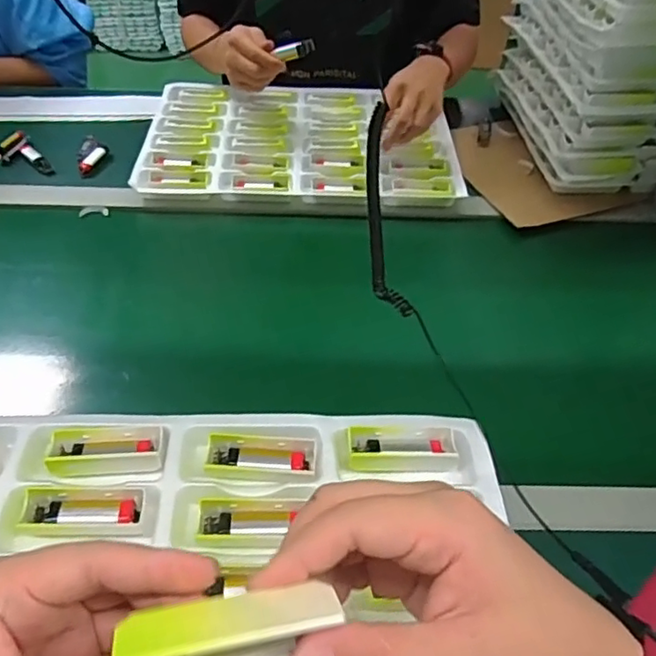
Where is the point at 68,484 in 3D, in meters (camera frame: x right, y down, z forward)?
(-0.179, 0.108, 0.403)

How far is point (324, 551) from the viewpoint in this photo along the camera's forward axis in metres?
0.22

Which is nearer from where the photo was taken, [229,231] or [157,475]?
[157,475]

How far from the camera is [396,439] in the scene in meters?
0.45

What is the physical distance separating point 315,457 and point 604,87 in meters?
0.63

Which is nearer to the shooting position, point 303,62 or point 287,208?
point 287,208

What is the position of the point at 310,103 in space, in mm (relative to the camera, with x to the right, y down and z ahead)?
(-30, -376, 986)

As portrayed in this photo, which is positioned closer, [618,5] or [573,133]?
[618,5]

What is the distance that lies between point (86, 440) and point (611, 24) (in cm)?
72.6

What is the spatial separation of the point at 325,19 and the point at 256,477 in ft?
2.67

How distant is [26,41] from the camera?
1030 mm

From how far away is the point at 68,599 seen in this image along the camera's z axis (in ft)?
0.71

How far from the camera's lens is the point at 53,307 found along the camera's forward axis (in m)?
0.73

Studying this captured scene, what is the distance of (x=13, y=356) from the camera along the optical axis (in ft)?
2.18

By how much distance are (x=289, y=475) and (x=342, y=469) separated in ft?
0.14

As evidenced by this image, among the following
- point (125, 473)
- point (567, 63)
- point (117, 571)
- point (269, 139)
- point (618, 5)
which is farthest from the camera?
point (269, 139)

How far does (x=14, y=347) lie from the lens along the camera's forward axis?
0.69 meters

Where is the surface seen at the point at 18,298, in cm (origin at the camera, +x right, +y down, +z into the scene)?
(-37.8, -3.7, 70.9)

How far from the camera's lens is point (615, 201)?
85.3 cm

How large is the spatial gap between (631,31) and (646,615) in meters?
0.68

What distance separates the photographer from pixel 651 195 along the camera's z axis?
85.7 centimetres

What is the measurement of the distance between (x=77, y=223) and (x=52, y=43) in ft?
1.58

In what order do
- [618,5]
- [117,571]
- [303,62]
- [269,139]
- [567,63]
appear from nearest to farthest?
[117,571] < [618,5] < [567,63] < [269,139] < [303,62]
